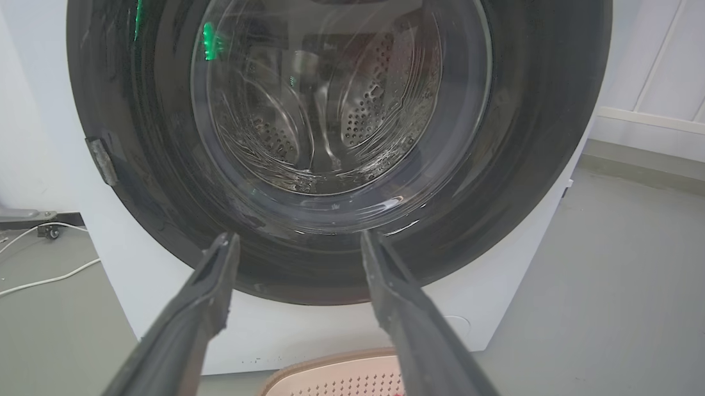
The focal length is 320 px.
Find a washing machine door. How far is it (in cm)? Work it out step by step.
Location: (155, 160)
Edges: (90, 152), (570, 152)
Apparent size = 570 - 90 = 480 px
Physical size ≈ 48.8 cm
Distance from the camera = focal length * physical size / apparent size = 320 * 48.8 / 480 = 32.5 cm
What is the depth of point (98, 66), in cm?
26.6
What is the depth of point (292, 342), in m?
0.528
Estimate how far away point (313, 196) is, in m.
0.433
